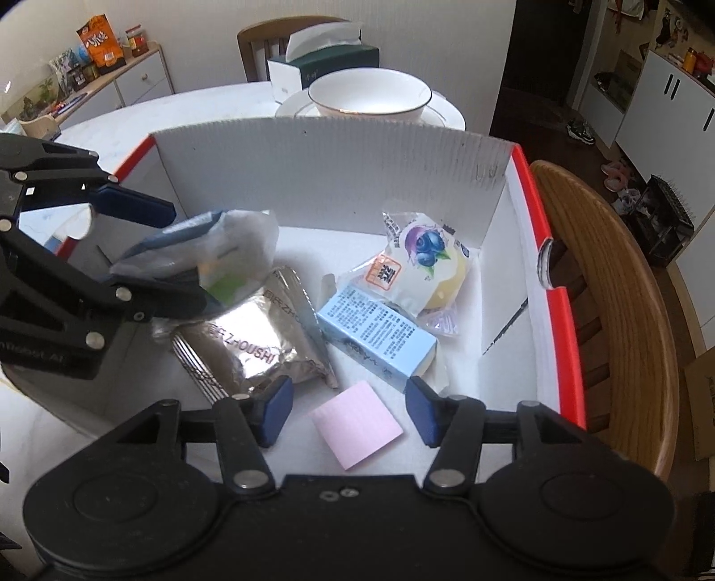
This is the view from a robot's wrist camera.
Q: Report the depth value at the point at (169, 132). In metres, please.
A: 0.208 meters
Q: What is the depth value of the point at (387, 397)? In metres, please.
A: 0.206 meters
Q: Find any box and give the pixel. Not visible? Then just say "missing".
A: (552, 313)
